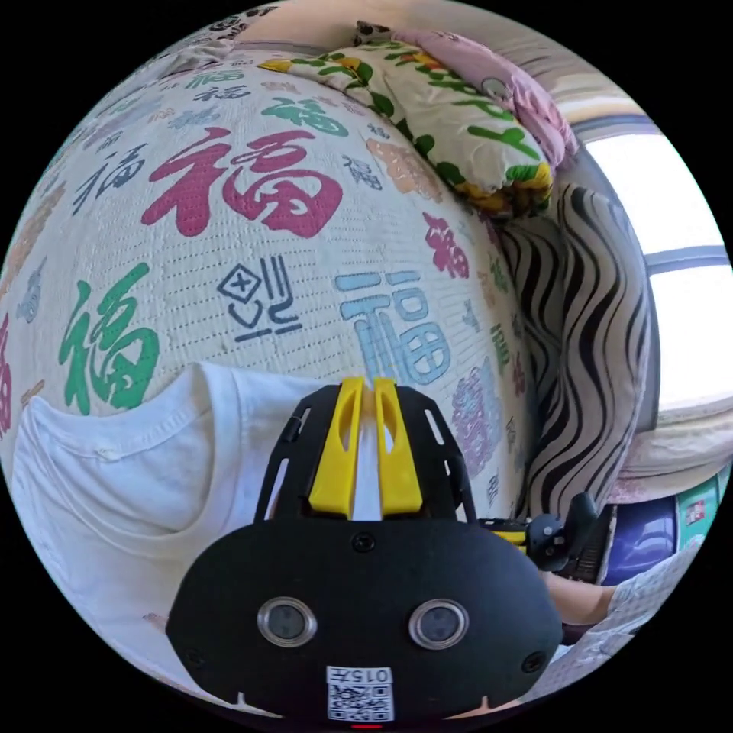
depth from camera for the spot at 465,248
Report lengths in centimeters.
Around 37.5 centimeters
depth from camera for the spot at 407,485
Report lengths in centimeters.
Around 6.6 centimeters
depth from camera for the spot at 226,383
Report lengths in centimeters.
Around 13.5 centimeters
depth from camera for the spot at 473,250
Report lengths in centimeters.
Around 39.7 centimeters
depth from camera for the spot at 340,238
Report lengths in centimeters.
Around 20.2 centimeters
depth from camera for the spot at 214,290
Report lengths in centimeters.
Around 13.2 centimeters
